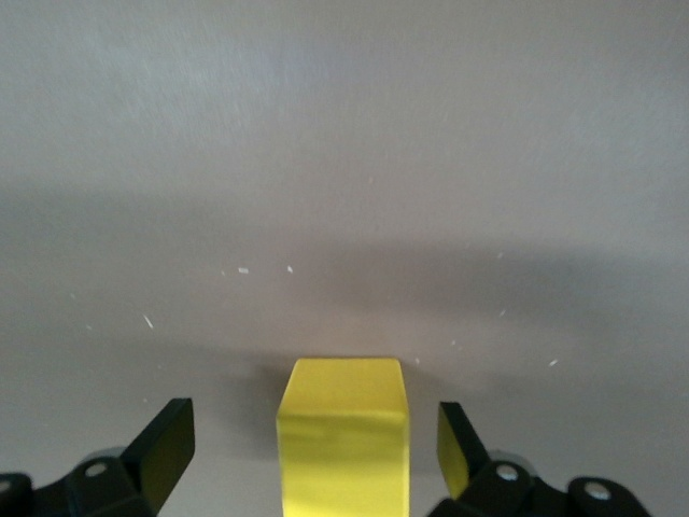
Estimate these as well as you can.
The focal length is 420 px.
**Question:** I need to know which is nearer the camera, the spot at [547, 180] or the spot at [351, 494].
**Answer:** The spot at [351, 494].

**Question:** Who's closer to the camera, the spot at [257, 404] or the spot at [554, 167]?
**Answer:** The spot at [554, 167].

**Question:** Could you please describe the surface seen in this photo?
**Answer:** It is a plain, smooth grey surface with a few small white specks on it.

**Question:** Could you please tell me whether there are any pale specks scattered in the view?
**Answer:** Yes, there are a few.

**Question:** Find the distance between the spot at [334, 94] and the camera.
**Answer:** 175 millimeters.

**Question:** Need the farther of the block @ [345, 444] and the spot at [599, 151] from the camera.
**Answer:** The spot at [599, 151].

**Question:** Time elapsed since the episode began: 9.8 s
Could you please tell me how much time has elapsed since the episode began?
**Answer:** 9.8 seconds have elapsed since the episode began.

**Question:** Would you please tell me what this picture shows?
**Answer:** A yellow block sits between two black gripper fingers over a plain grey surface scattered with a few tiny white flecks.

